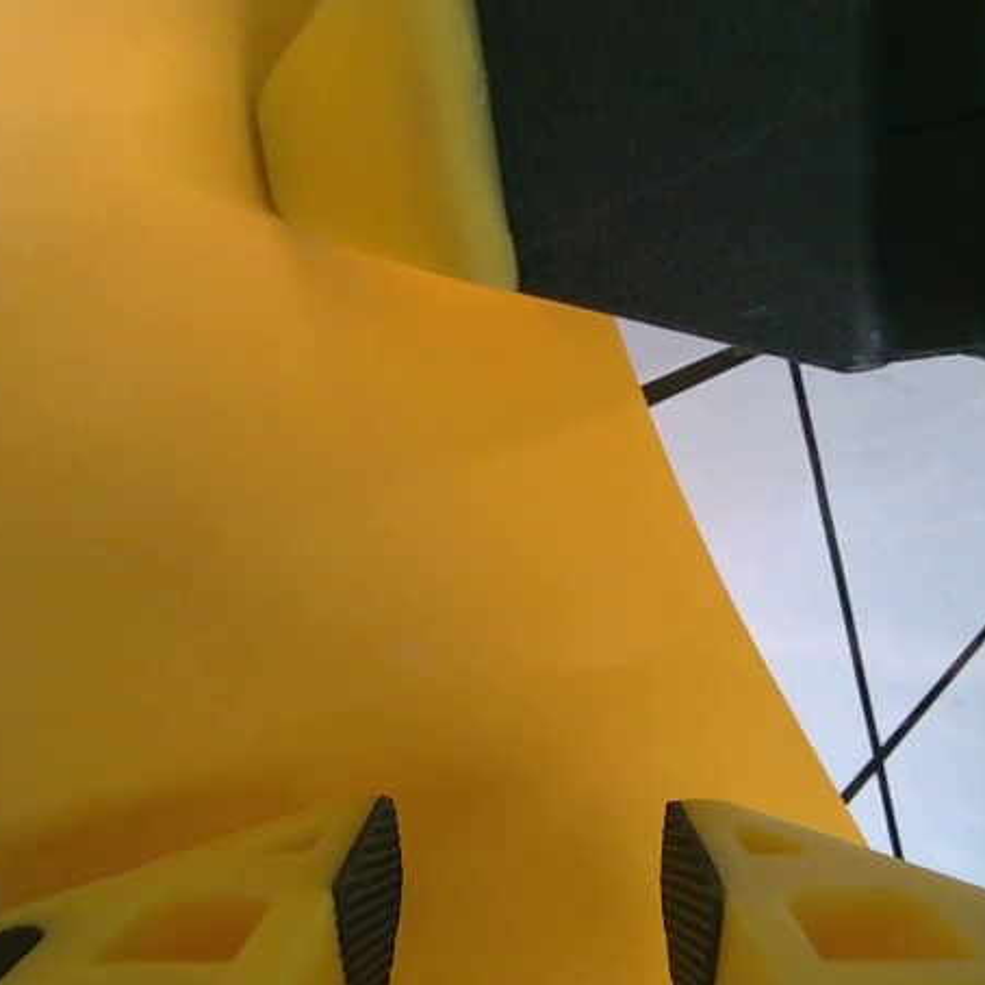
Does the end effector have to travel left to line up with the orange sheet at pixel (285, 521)? Return a boolean. true
How far ahead of the fingertips is the orange sheet, measured along the gripper's pointing direction? Use a full sentence. The along-axis distance from the fingertips to the orange sheet works out to 2.4 centimetres.
From the camera's perspective on the wrist, up or down to point at the orange sheet? Use a full sentence. In the gripper's camera frame, the direction toward the orange sheet is up.
